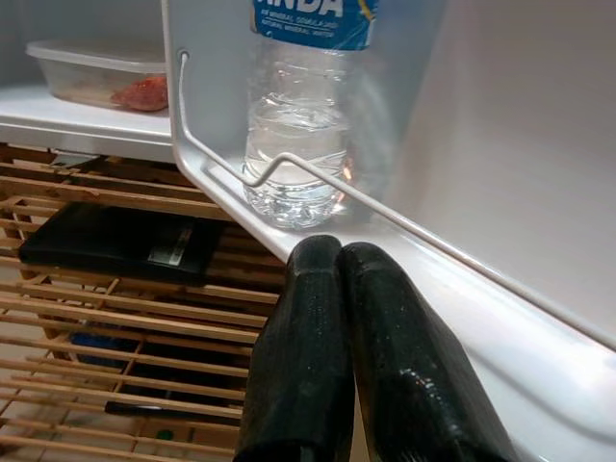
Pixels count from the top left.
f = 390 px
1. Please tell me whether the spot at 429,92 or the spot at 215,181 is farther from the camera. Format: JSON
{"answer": "spot at 215,181"}
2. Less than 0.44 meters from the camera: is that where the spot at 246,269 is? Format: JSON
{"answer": false}
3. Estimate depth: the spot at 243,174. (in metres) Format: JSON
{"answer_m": 0.236}
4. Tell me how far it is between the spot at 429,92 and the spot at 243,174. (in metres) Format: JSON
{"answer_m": 0.114}
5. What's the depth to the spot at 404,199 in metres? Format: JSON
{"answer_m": 0.215}
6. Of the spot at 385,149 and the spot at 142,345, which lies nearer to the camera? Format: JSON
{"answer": "spot at 385,149"}
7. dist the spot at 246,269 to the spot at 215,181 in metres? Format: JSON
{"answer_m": 0.348}
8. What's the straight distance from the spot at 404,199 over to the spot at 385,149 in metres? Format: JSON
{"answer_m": 0.030}
